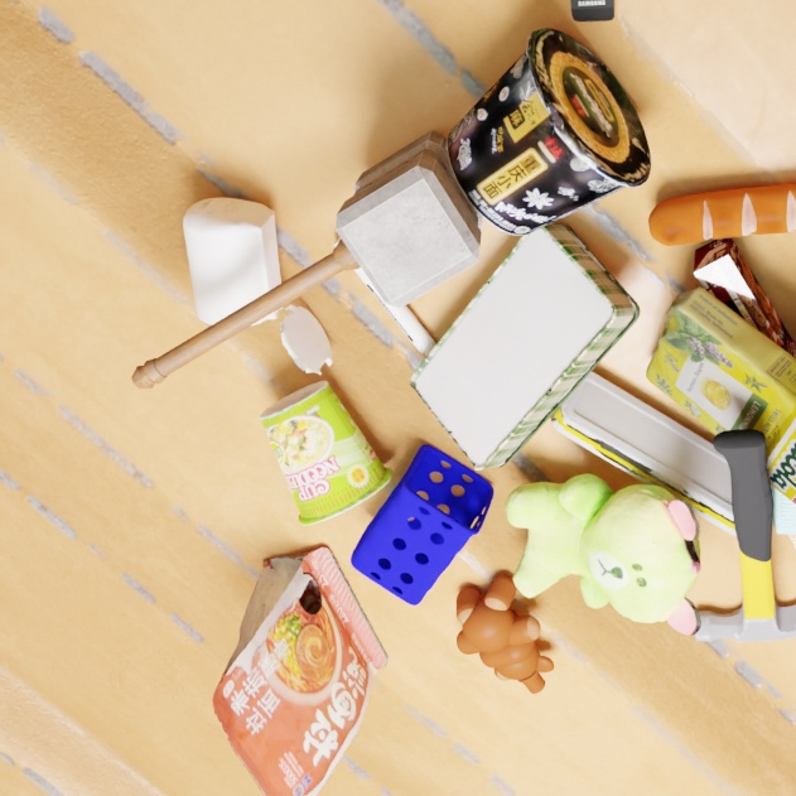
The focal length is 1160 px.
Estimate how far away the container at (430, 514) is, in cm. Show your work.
Edge pixels: (465, 465), (383, 589)
Actual span: about 14.1 cm
Span in the image = sqrt((465 - 383)^2 + (589 - 465)^2) = 149 px
Distance = focal length * actual span / span in the image = 1160 * 14.1 / 149 = 109.8 cm
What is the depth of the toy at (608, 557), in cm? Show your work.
Edge pixels: (506, 519), (701, 564)
Actual span: about 17.9 cm
Span in the image = sqrt((701 - 506)^2 + (564 - 519)^2) = 200 px
Distance = focal length * actual span / span in the image = 1160 * 17.9 / 200 = 103.8 cm
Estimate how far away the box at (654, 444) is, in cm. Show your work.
Edge pixels: (561, 404), (732, 508)
Actual span: about 17.8 cm
Span in the image = sqrt((732 - 561)^2 + (508 - 404)^2) = 200 px
Distance = focal length * actual span / span in the image = 1160 * 17.8 / 200 = 103.2 cm
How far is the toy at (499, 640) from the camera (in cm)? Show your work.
Edge pixels: (494, 573), (537, 694)
Actual span: about 12.9 cm
Span in the image = sqrt((537 - 494)^2 + (694 - 573)^2) = 128 px
Distance = focal length * actual span / span in the image = 1160 * 12.9 / 128 = 116.9 cm
